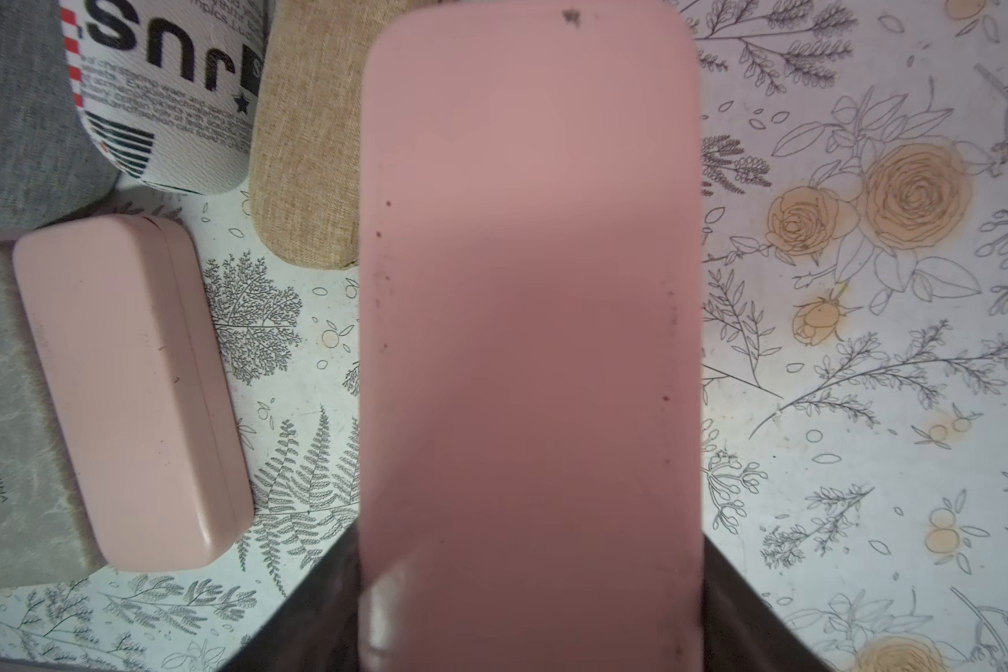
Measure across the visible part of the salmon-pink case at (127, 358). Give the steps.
Real size ≈ 16.3 cm
Edges: (95, 218), (176, 569)
Size in pixels = √((176 − 95)² + (569 − 218)²) = 360 px
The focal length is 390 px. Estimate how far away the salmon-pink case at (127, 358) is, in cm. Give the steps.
Distance from the camera = focal length × real size ÷ size in pixels = 390 × 16.3 ÷ 360 = 17.7 cm
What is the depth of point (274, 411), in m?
0.189
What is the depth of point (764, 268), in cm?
17.4
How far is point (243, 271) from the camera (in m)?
0.183
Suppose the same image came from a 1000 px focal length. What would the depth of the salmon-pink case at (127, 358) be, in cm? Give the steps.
Distance from the camera = focal length × real size ÷ size in pixels = 1000 × 16.3 ÷ 360 = 45.3 cm
